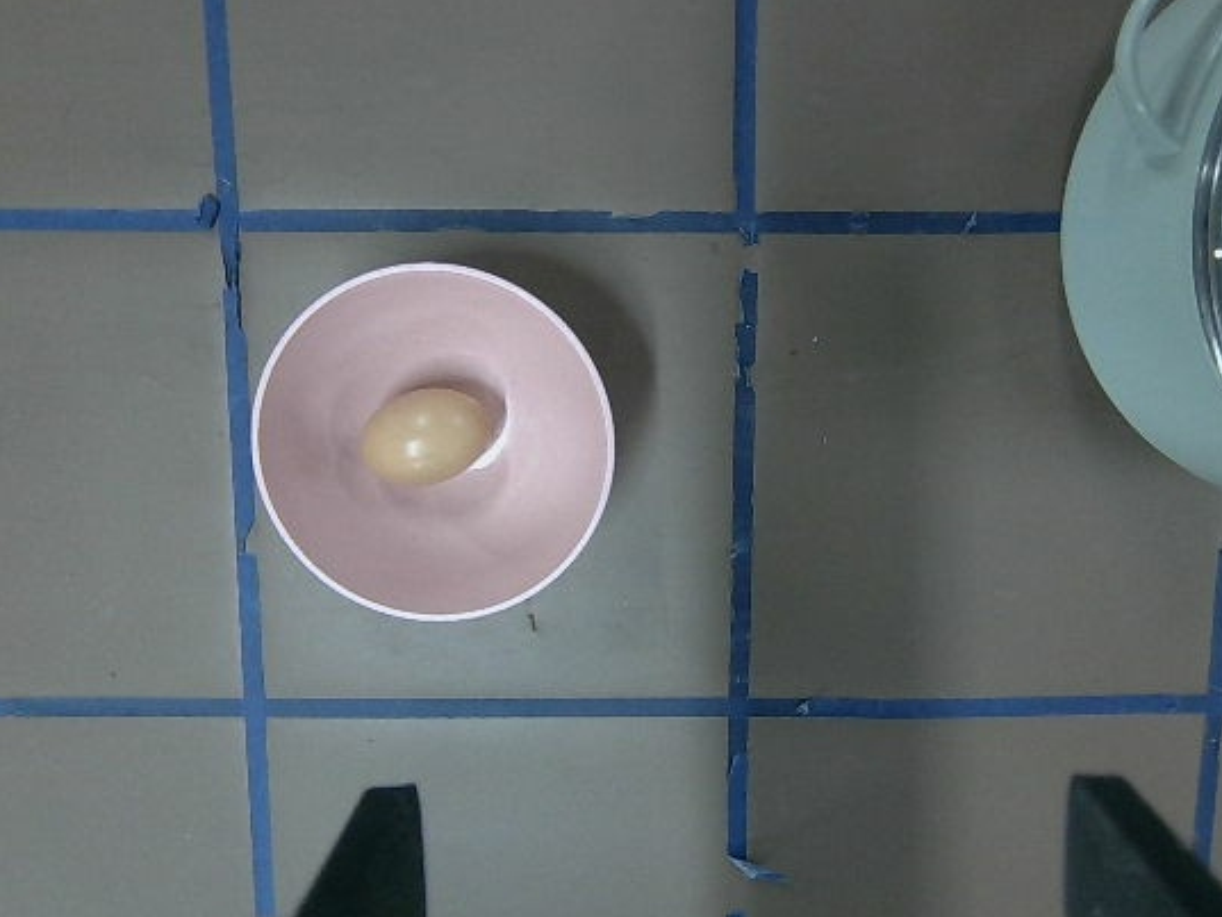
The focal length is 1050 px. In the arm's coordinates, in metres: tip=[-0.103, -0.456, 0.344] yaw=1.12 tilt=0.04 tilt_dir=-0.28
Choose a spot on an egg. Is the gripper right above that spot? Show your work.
Egg: pixel (426, 435)
Spot straight below the gripper: (675, 444)
Gap right in the image ≈ -0.111 m
Gap up in the image ≈ 0.012 m
Image right, in the arm's axes = (cos(yaw), sin(yaw)) = (cos(1.12), sin(1.12)) = (0.436, 0.900)
Image up, in the arm's axes = (-sin(yaw), cos(yaw)) = (-0.900, 0.436)
Move = gap right * image right + gap up * image up = -0.111 * (0.436, 0.900) + 0.012 * (-0.900, 0.436) = (-0.059, -0.095) m
New position = tip + move = (-0.103, -0.456) + (-0.059, -0.095) = (-0.162, -0.551) m
Length of the move = sqrt((-0.059)^2 + (-0.095)^2) = 0.112 m
Lined up (within 0.02 m)? 0.112 >= 0.02, so no
